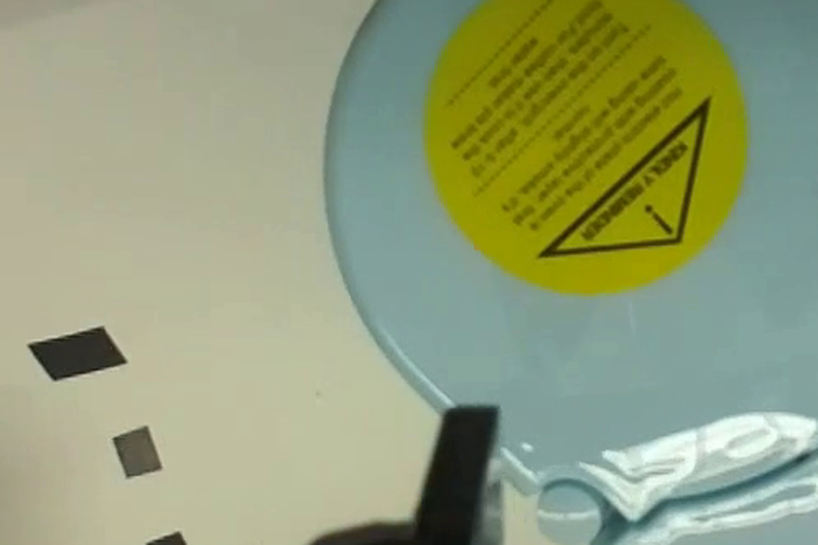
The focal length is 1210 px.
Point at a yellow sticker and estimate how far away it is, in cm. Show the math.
Pixel: (585, 132)
Edge pixels: (469, 15), (700, 246)
Size in the image = sqrt((700 - 469)^2 + (246 - 15)^2) = 327 px
Real size: about 6.4 cm
Depth = focal length * real size / size in the image = 1210 * 6.4 / 327 = 23.7 cm
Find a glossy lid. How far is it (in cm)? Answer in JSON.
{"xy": [810, 60], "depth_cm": 22.7}
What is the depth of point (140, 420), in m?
0.514
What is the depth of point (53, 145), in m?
0.483
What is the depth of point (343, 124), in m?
0.249
